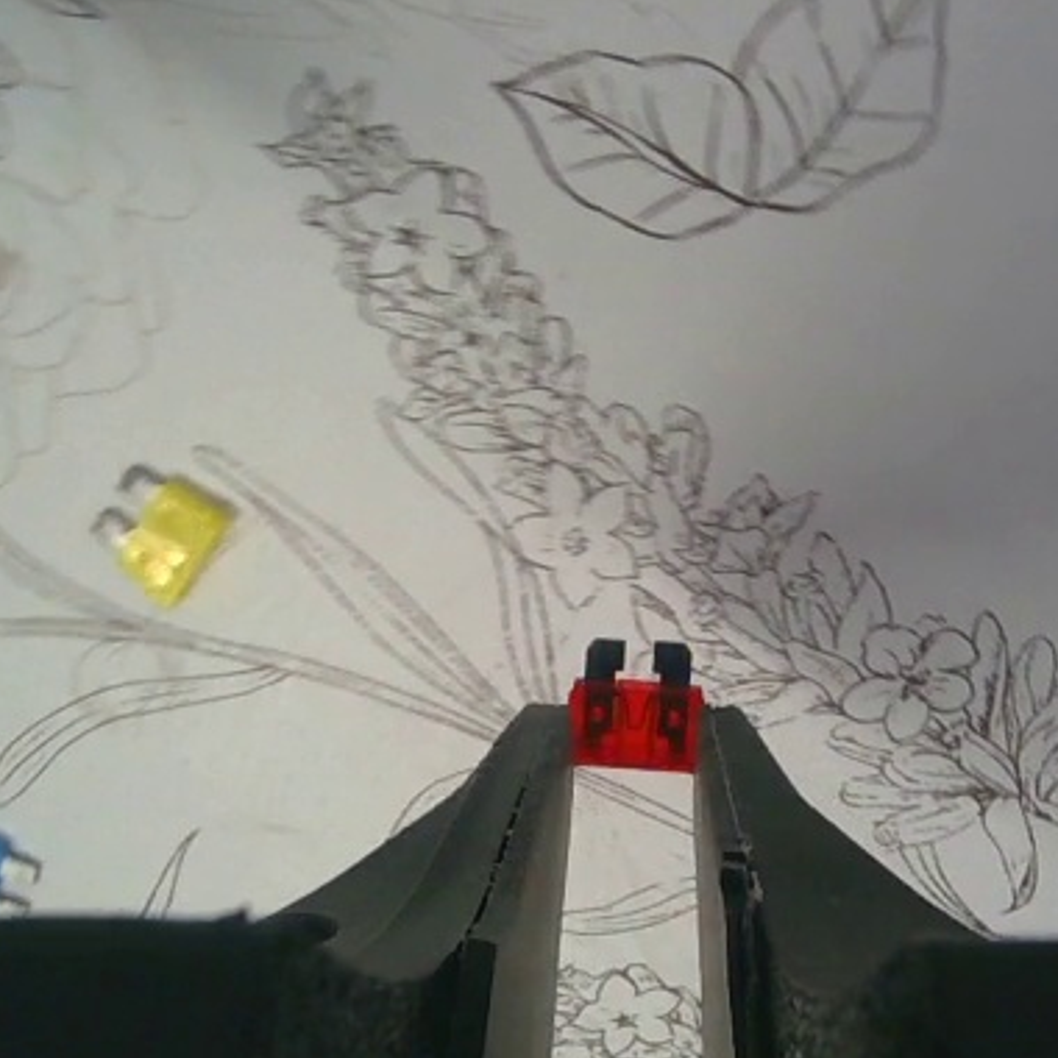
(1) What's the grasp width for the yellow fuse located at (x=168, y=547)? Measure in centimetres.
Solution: 1.9
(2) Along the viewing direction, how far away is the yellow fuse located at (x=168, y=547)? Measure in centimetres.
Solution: 18.5
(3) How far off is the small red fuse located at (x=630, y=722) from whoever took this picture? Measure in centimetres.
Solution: 14.6
